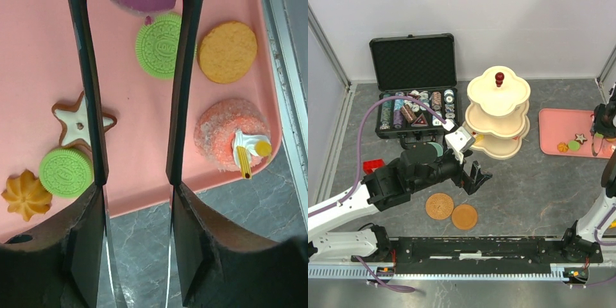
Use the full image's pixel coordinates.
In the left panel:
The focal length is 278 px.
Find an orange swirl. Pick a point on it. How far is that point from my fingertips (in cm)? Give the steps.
Where the fingertips would meet: pixel (139, 186), depth ≈ 15.0 cm
Orange swirl: pixel (25, 196), depth ≈ 23.1 cm
Forward = object depth − fingertip depth = 23.1 − 15.0 = 8.1 cm
Right of the fingertips ≈ -9.6 cm
Down from the fingertips ≈ 1.7 cm
Straight-line distance = √(forward² + right² + down²) = √(8.1² + (-9.6)² + 1.7²) = 12.7 cm
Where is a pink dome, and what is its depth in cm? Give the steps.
Location: (221, 131)
Edges: (206, 158), (254, 104)
Size in pixels = √((254 − 206)² + (158 − 104)²) = 72 px
Actual size ≈ 5.3 cm
Depth = focal length × actual size / size in pixels = 278 × 5.3 / 72 = 20.5 cm
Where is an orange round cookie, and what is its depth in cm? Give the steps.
Location: (227, 52)
Edges: (203, 72), (253, 31)
Size in pixels = √((253 − 203)² + (72 − 31)²) = 65 px
Actual size ≈ 4.4 cm
Depth = focal length × actual size / size in pixels = 278 × 4.4 / 65 = 18.8 cm
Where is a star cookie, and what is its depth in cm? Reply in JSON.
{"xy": [67, 122], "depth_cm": 21.2}
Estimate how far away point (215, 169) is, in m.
0.237
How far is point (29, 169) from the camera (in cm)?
23.4
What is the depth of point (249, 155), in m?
0.200
